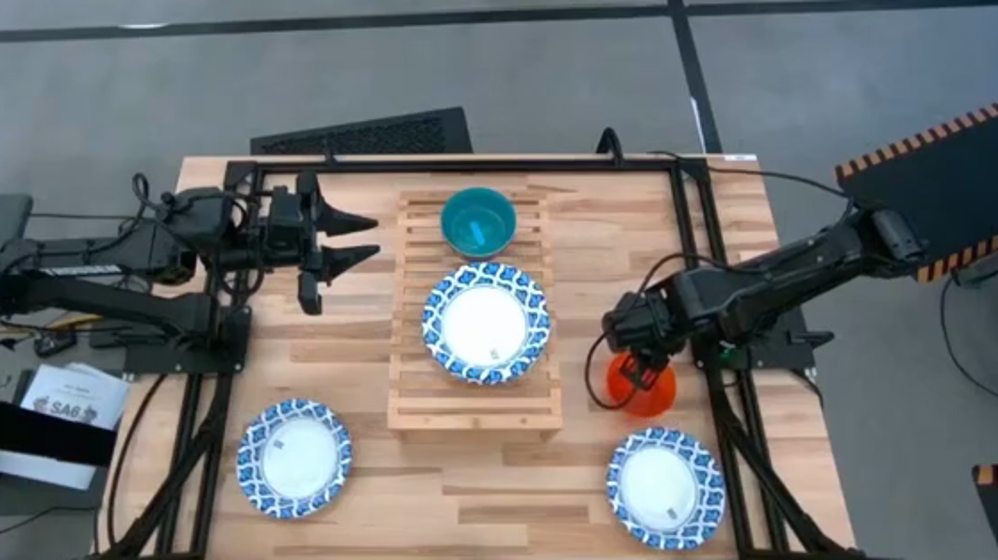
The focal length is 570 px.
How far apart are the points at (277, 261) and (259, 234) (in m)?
0.04
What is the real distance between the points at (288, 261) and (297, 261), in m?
0.01
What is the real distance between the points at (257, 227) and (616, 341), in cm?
50.1
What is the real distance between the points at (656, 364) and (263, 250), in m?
0.61
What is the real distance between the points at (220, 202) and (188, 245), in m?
0.08
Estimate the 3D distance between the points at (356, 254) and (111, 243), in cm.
29.6
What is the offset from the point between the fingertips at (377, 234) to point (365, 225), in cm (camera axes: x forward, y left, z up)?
0.8, 1.7, 1.2
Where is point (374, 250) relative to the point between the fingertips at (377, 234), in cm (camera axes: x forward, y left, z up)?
-1.1, 0.3, -2.0
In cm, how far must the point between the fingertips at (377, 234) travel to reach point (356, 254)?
4.0
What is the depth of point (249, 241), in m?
0.68
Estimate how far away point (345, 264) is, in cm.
71.1
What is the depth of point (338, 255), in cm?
68.8
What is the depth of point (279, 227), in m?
0.64
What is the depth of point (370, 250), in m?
0.71
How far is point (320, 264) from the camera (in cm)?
66.7
